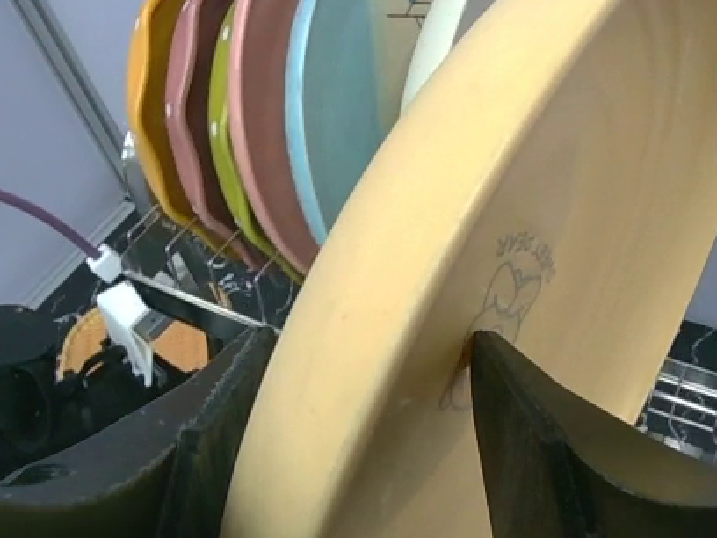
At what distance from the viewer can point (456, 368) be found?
0.146 meters

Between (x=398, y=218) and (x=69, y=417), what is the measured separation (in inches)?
17.40

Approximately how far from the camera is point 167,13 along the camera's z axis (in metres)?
0.324

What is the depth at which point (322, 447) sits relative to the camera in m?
0.080

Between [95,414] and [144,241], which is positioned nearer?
[144,241]

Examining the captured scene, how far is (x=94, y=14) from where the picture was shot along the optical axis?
83.2 centimetres

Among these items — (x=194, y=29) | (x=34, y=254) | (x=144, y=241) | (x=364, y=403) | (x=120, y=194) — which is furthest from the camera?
(x=120, y=194)

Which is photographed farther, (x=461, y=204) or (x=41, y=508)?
(x=461, y=204)

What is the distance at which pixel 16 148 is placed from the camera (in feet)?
2.999

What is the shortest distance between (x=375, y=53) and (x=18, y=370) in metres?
0.277

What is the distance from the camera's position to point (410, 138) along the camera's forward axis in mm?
92

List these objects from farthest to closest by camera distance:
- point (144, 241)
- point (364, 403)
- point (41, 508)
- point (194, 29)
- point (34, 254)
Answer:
point (34, 254) > point (144, 241) > point (194, 29) > point (364, 403) > point (41, 508)

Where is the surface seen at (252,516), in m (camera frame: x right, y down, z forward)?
(-0.013, 0.031, 0.086)

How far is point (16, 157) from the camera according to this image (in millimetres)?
918

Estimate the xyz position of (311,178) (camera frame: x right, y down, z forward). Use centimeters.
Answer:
(-1.8, -3.6, 27.4)

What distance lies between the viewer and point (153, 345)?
492mm

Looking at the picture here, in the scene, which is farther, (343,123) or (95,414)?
(95,414)

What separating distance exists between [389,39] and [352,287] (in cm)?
24.4

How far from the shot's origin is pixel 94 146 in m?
1.016

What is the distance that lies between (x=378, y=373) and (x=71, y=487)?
3.3 centimetres

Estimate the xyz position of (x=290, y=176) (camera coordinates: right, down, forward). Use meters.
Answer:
(-0.029, -0.039, 0.294)

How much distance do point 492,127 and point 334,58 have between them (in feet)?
0.684
